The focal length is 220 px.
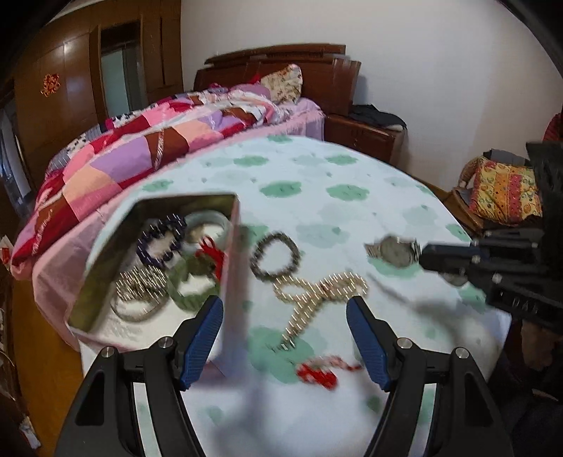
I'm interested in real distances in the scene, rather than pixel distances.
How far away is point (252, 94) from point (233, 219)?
135.3cm

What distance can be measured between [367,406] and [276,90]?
1.750 metres

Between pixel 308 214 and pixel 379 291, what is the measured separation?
5.50 inches

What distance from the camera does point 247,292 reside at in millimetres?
202

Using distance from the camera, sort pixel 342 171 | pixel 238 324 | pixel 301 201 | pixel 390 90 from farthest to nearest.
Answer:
pixel 390 90 > pixel 342 171 > pixel 301 201 > pixel 238 324

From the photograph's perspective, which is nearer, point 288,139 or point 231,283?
point 231,283

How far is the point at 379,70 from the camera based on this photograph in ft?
3.721

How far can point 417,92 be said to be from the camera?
107.0cm

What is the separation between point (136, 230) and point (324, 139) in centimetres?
150.2

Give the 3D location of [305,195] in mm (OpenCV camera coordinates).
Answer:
(34, -71, 322)

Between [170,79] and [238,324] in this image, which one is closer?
[238,324]

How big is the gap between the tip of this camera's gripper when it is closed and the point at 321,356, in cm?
7.1

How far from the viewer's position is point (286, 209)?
298 mm

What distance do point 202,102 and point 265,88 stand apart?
487 millimetres

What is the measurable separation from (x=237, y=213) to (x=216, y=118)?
98.1cm

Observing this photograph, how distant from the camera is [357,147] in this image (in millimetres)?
1333

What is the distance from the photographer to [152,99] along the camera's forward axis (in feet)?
7.017

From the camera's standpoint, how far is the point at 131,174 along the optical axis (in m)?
0.627

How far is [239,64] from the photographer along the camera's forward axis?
161.0 cm

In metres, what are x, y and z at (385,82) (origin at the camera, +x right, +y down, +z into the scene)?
(0.770, -1.215, 1.173)

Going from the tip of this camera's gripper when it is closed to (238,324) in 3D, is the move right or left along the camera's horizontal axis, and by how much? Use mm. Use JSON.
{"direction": "left", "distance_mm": 40}

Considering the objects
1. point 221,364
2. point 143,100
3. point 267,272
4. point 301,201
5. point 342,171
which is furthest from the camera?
point 143,100

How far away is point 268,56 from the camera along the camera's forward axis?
4.689ft

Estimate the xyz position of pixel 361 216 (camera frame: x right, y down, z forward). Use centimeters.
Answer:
(11.0, -3.7, 28.9)

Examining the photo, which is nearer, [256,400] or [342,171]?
[256,400]

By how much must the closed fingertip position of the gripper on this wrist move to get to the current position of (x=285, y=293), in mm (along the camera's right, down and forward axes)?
(2, 14, 72)

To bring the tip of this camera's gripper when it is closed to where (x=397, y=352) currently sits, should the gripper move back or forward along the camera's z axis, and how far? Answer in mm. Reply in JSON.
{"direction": "back", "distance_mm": 65}
